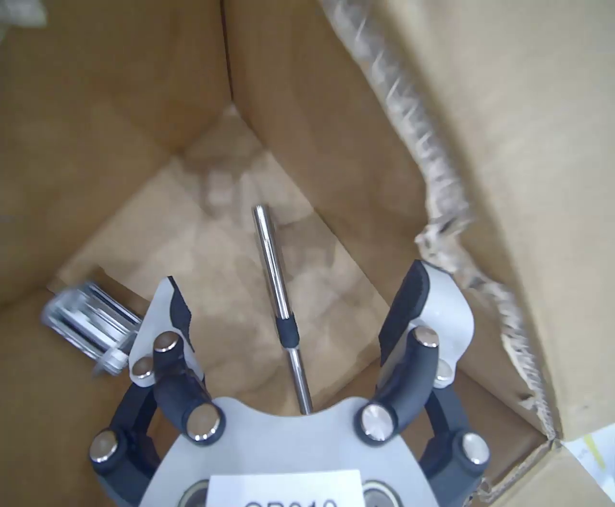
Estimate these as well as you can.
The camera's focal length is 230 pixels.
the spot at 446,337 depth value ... 7.8 centimetres.
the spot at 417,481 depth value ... 5.0 centimetres.
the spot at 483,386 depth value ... 17.5 centimetres.
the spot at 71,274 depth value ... 18.5 centimetres.
